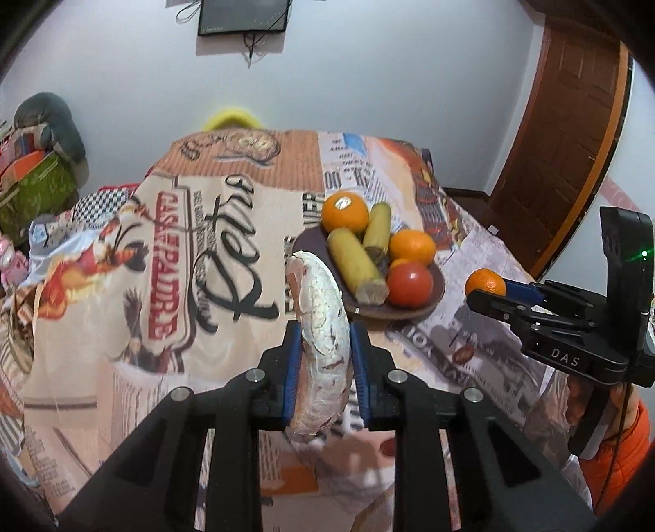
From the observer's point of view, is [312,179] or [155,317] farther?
[312,179]

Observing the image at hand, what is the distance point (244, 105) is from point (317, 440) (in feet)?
4.30

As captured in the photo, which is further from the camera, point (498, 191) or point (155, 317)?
point (498, 191)

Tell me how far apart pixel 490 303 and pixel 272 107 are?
1.28 m

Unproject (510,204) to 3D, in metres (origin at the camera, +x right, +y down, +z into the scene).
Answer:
(1.557, -0.508, 1.700)

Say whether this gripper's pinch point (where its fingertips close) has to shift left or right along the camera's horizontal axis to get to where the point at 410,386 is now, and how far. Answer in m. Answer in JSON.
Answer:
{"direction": "right", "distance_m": 0.027}

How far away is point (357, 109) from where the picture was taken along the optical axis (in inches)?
47.08

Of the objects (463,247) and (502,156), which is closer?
(463,247)

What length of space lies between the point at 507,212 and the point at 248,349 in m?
2.29

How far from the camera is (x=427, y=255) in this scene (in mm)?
303

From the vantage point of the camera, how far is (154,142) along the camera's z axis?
3.113ft

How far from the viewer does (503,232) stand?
5.448 ft

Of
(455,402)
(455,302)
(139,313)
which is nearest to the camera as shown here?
(455,402)

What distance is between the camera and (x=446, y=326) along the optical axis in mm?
270

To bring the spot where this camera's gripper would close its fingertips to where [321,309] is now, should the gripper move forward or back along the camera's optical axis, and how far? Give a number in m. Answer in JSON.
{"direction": "back", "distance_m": 0.018}

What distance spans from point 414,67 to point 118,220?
153.9 centimetres

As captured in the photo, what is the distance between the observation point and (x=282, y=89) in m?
1.01

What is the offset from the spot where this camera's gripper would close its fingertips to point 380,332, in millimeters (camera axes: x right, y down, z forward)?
(55, 37, 121)

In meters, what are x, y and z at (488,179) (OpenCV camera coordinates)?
(1.478, -0.776, 1.881)

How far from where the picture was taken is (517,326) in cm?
12.9

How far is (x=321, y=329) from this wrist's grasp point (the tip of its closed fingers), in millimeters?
23

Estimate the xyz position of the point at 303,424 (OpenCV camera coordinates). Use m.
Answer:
(-0.012, 0.078, 0.104)

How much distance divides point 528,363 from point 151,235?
524 mm

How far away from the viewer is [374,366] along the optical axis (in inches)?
3.34

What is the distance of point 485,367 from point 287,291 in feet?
0.80

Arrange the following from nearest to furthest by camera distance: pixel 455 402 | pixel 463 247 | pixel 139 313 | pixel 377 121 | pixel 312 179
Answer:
pixel 455 402, pixel 139 313, pixel 463 247, pixel 312 179, pixel 377 121

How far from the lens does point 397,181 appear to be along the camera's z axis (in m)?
0.48
